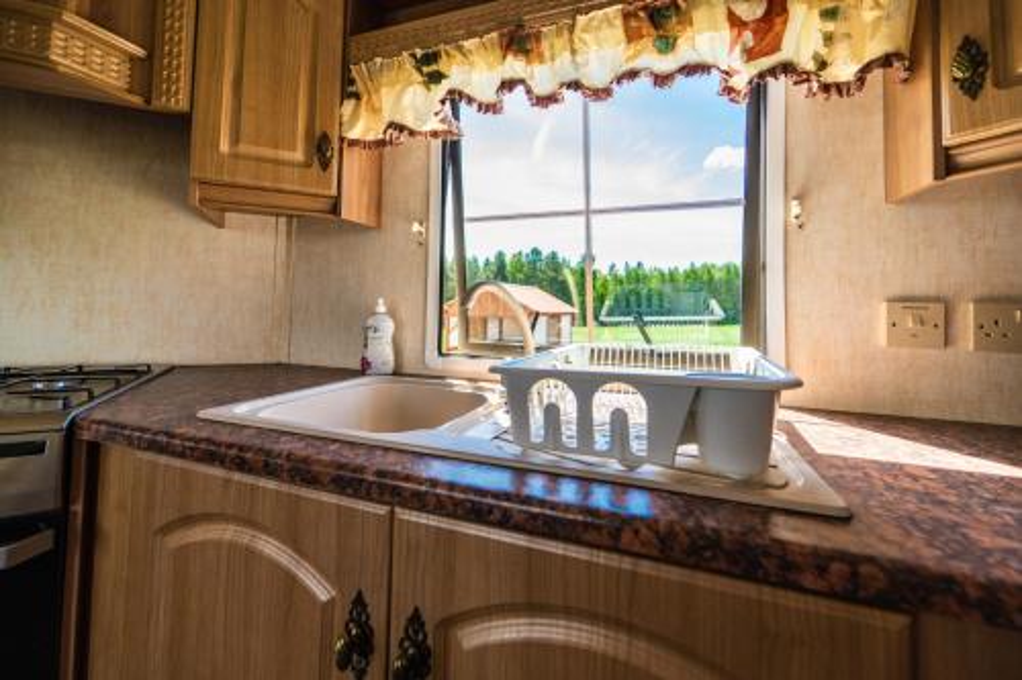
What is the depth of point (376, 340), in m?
1.363
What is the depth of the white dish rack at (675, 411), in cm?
54.0
